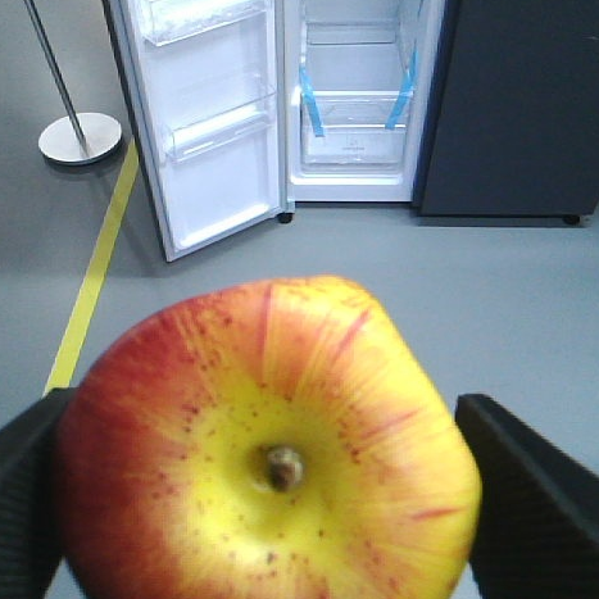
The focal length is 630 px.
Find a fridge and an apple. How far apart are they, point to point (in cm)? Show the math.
Fridge: at (272, 100), depth ≈ 149.2 cm
Apple: at (262, 452), depth ≈ 10.3 cm
Gap across the image ≈ 45.1 cm
Depth gap = 149.2 - 10.3 = 138.9 cm
Distance = √(gap across the image² + depth gap²) = √(45.1² + 138.9²) = 146.0 cm
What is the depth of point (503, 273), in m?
1.664
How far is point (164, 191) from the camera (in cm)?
149.7
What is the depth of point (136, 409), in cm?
10.0
